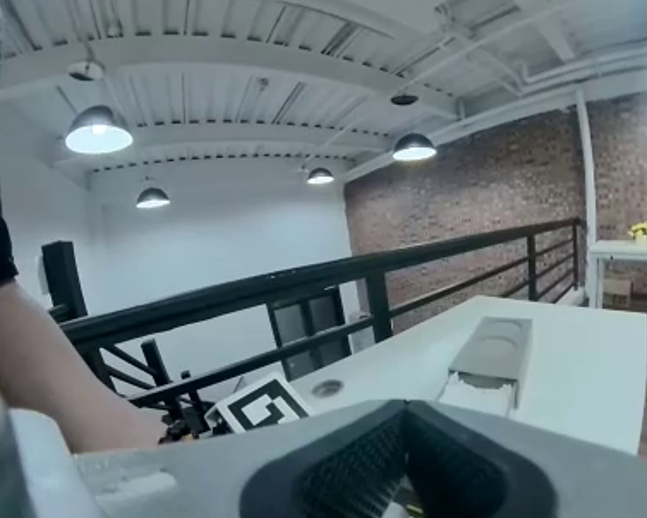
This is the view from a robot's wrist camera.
What's the spatial distance between the box located at (491,345) and the point at (586,424)? In feet, please. Format: JSON

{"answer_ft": 0.7}

From where this photo was taken, how far away is the point at (237,86)? In feet, please. Format: JSON

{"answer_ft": 8.8}

